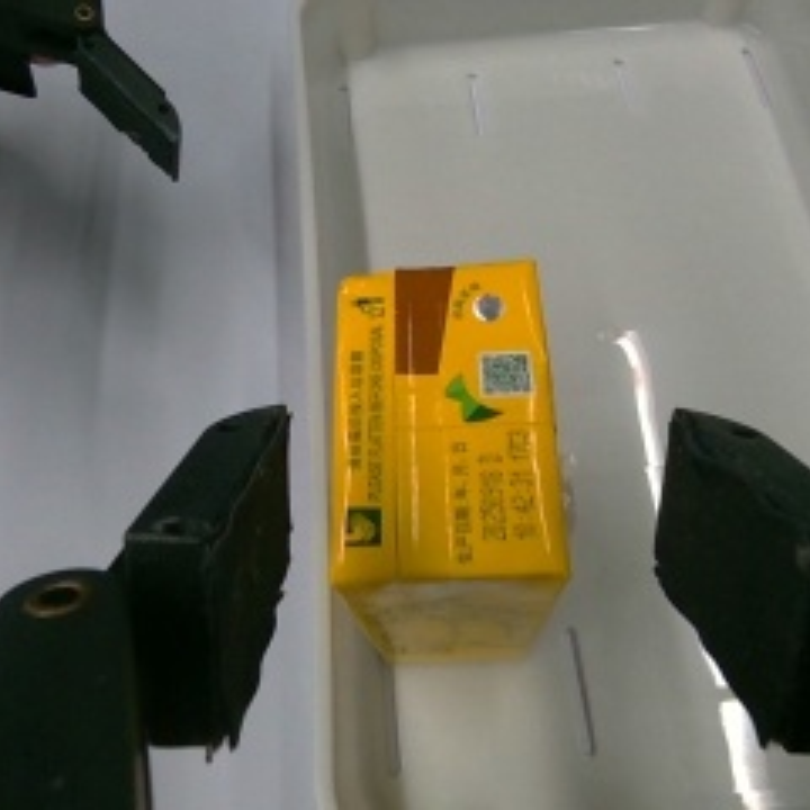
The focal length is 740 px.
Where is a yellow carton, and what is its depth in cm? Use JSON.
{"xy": [447, 501], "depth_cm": 12.7}
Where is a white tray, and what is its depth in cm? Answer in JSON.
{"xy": [636, 143], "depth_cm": 30.3}
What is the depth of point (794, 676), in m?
0.07
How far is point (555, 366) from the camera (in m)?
0.26
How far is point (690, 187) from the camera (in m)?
0.29
